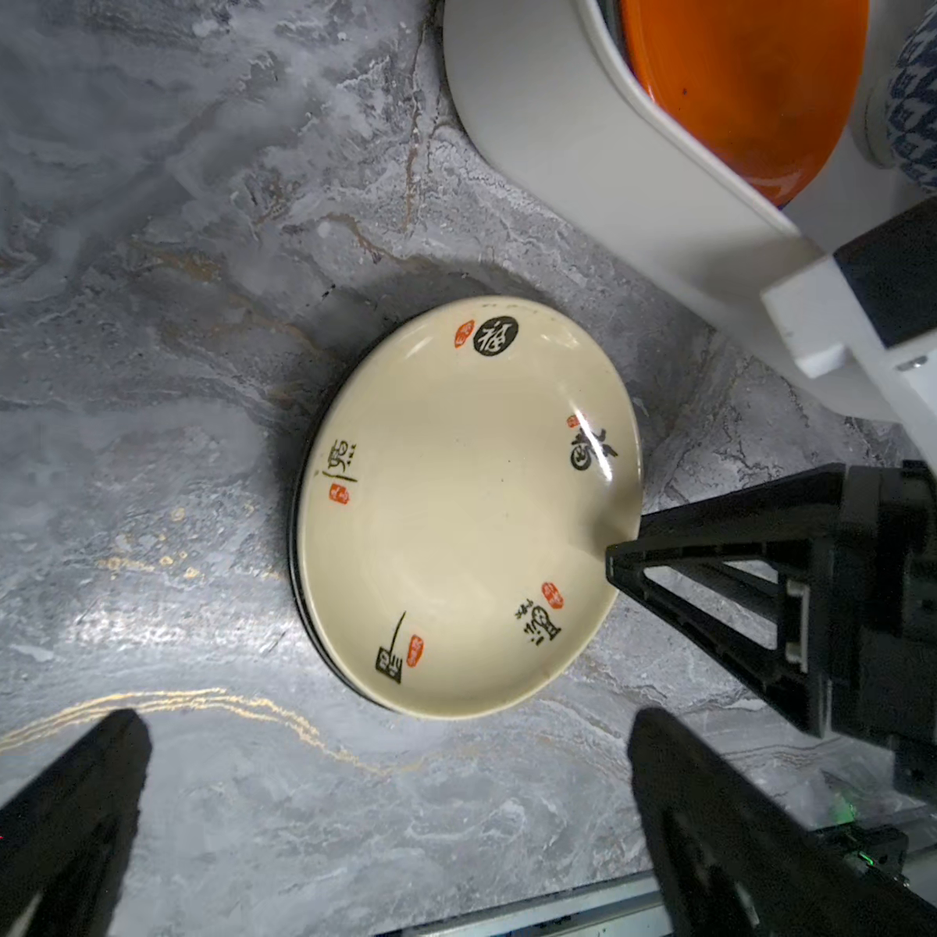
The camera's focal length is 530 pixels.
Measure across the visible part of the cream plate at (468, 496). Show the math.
True size: about 15.0 cm
Opposite edges: (400, 709), (536, 304)
Apparent size = sqrt((536 - 400)^2 + (709 - 304)^2) = 427 px
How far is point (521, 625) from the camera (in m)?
0.23
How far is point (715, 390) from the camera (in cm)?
28.6
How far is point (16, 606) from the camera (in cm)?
15.6
